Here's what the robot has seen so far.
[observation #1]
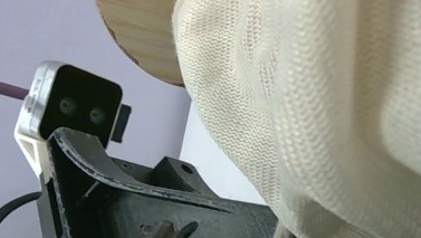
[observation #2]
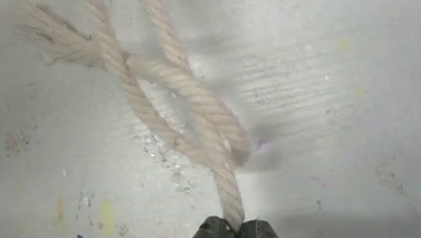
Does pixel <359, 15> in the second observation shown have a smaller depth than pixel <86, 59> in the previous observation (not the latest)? yes
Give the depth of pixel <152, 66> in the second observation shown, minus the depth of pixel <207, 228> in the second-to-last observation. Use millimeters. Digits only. 30
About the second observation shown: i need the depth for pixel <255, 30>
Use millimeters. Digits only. 192
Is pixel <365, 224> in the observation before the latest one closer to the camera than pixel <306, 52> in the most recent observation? yes
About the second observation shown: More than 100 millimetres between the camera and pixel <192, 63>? yes
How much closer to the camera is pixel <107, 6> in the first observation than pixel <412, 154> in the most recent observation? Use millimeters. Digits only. 44
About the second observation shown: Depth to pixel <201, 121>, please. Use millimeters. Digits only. 186
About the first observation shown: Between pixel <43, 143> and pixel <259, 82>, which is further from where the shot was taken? pixel <43, 143>
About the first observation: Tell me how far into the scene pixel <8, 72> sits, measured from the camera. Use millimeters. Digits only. 577
